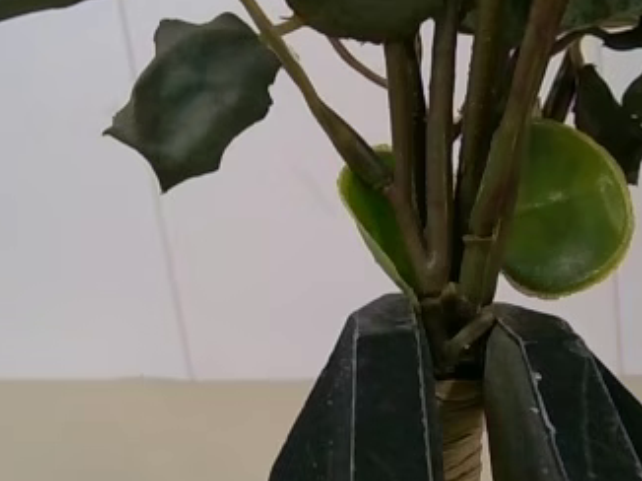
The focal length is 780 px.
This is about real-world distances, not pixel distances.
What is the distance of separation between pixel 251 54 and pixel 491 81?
0.106 ft

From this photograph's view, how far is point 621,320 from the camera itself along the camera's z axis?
56.5 centimetres

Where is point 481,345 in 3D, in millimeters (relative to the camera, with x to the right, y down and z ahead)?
(20, 13, 97)

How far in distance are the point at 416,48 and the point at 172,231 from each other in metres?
0.61

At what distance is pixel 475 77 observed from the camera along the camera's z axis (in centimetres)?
9.5

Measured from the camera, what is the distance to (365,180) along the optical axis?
10.8 cm

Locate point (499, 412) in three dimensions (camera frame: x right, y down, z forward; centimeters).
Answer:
(1.9, 1.9, 8.3)

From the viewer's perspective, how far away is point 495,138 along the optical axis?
95mm

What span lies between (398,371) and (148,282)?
654mm

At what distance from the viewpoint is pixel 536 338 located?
86 millimetres

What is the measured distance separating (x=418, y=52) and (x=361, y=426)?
0.159 feet

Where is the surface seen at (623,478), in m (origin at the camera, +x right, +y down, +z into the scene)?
(0.025, 0.020, 0.063)

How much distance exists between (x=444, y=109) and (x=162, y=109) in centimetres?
3.8

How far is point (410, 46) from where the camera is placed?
0.307ft

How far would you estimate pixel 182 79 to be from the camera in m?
0.11

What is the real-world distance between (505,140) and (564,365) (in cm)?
3.0

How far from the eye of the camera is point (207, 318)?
698mm

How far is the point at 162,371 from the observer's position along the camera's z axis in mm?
729
